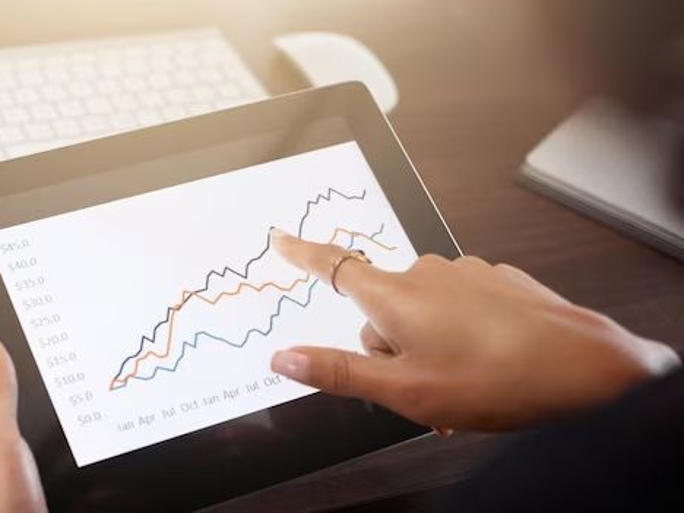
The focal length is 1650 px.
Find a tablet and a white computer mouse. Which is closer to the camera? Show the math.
Tablet: pixel (184, 298), depth ≈ 83.9 cm
White computer mouse: pixel (339, 63), depth ≈ 111.1 cm
Comparison: 83.9 < 111.1
Closer: tablet
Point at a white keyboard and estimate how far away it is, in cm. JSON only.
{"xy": [31, 100], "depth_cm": 103.1}
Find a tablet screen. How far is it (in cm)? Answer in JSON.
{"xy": [190, 294], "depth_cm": 84.1}
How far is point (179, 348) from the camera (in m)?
0.828
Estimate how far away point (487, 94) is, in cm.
114.6
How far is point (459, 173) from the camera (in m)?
1.061
